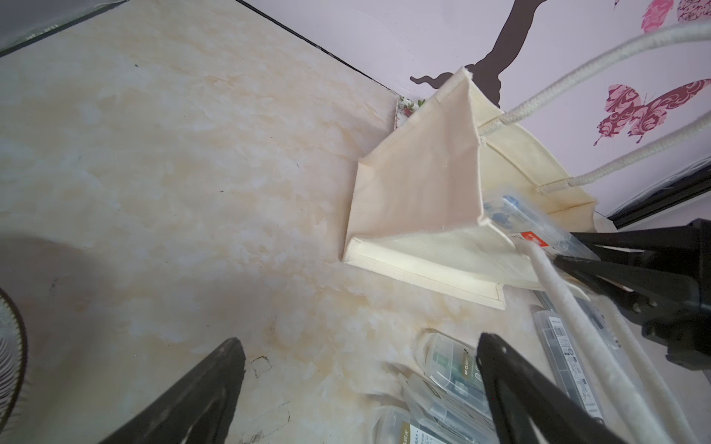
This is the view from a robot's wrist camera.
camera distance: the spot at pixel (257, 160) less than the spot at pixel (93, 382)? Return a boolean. False
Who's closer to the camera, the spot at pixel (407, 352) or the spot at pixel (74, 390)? spot at pixel (74, 390)
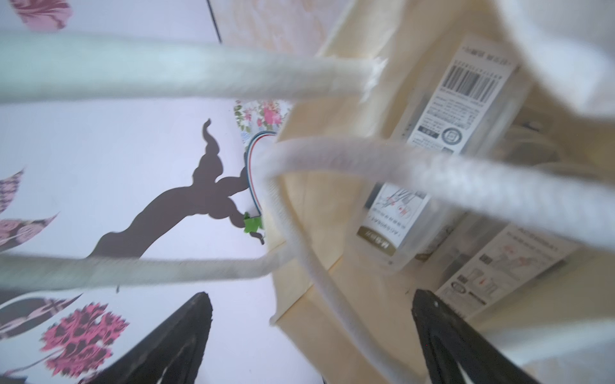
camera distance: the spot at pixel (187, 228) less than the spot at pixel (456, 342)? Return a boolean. False
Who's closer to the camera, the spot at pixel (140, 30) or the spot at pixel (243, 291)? spot at pixel (140, 30)
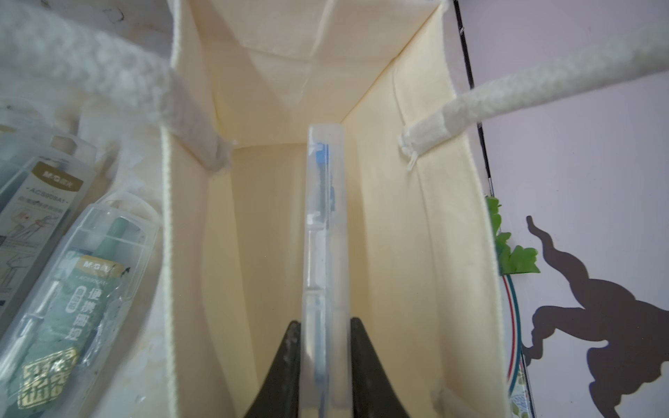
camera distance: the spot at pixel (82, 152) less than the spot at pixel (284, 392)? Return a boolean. False
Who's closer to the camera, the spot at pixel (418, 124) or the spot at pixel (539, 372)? spot at pixel (418, 124)
